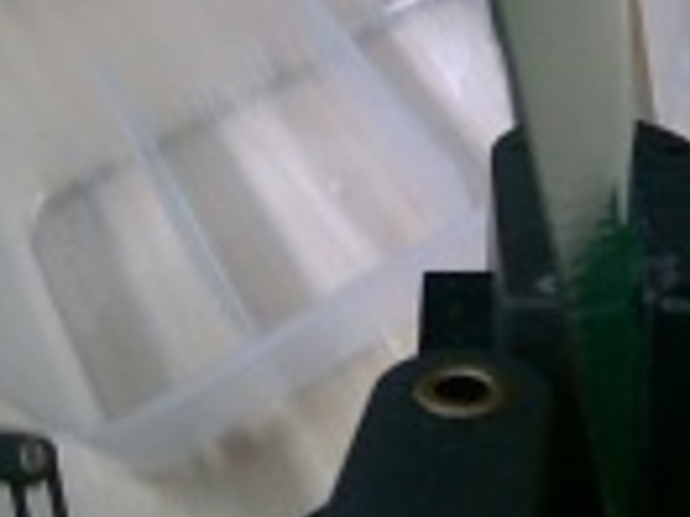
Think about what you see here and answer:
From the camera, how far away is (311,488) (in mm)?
362

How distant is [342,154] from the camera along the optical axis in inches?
16.72

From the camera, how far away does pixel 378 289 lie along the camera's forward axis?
34.4cm

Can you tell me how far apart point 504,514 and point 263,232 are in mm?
356

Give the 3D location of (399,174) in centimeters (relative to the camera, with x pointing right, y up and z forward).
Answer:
(2.1, 3.1, 41.5)

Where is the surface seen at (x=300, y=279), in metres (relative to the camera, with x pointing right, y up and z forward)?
(-0.014, -0.006, 0.402)

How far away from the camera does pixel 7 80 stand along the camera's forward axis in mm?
399

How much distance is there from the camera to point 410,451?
0.222 feet

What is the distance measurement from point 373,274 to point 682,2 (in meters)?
0.128

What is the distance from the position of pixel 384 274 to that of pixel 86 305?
12.9 centimetres

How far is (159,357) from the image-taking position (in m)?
0.399

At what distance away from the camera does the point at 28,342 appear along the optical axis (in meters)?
0.383

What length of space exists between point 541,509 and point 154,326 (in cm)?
35.1

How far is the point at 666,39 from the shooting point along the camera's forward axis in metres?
0.358

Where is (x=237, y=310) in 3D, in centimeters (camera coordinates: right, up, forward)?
(-3.5, -1.7, 40.0)

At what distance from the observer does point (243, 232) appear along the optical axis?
41.7cm
